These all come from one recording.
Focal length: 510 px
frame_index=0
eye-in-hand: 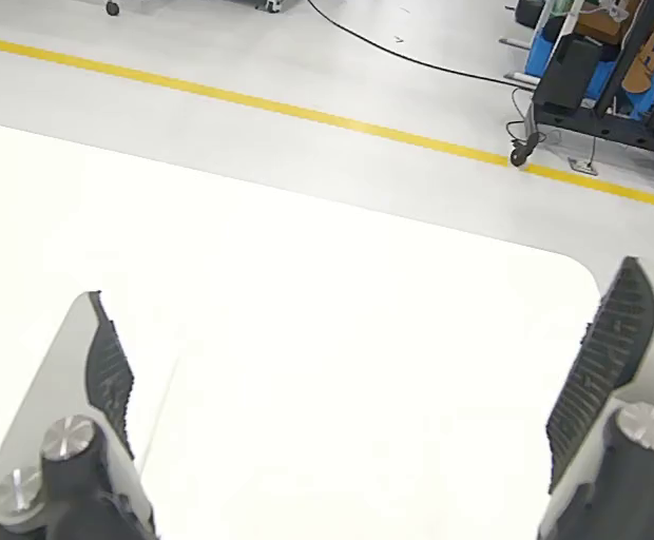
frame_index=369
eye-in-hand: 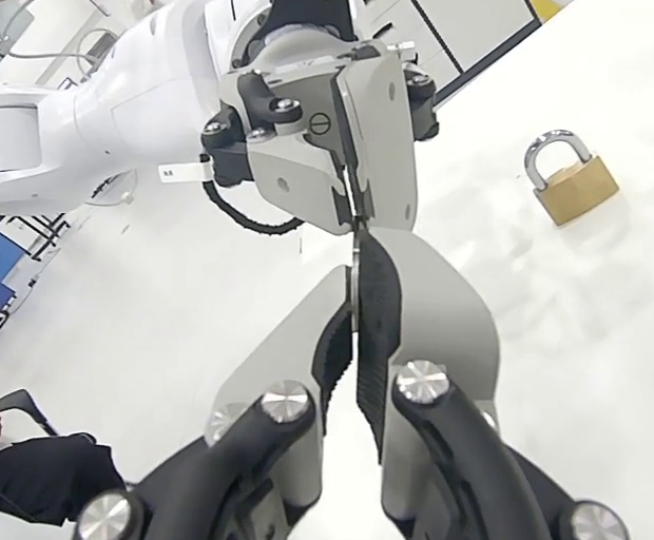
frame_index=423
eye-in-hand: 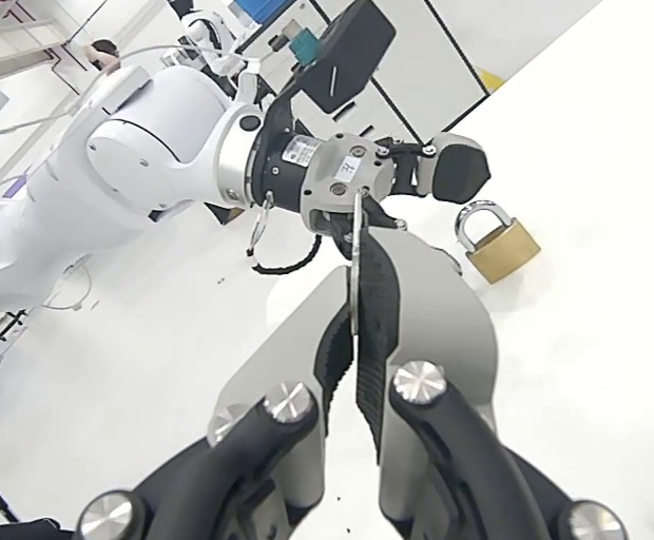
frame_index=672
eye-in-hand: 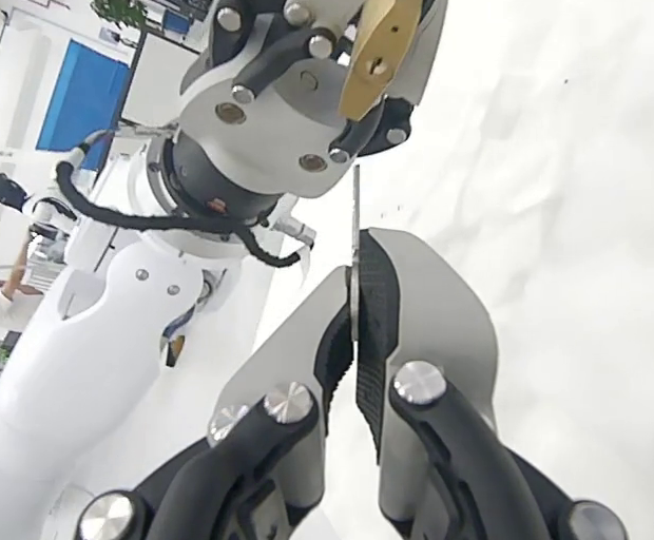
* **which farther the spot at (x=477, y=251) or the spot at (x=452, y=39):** spot at (x=452, y=39)
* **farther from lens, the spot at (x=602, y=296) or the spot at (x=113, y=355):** spot at (x=113, y=355)
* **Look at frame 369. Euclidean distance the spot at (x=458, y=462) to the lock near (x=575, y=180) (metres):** 0.28
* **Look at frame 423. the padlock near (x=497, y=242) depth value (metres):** 0.37
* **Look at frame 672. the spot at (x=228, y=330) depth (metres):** 3.13
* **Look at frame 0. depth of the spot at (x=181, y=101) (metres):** 2.02
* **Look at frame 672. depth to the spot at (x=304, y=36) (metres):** 0.18
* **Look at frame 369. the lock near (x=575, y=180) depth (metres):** 0.32
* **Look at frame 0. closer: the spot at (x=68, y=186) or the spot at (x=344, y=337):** spot at (x=344, y=337)
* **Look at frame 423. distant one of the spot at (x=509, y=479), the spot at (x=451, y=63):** spot at (x=451, y=63)
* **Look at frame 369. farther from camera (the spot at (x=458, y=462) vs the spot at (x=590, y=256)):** spot at (x=590, y=256)
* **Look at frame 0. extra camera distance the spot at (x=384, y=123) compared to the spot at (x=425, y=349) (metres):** 1.80
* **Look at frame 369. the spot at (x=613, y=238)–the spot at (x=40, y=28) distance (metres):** 7.13
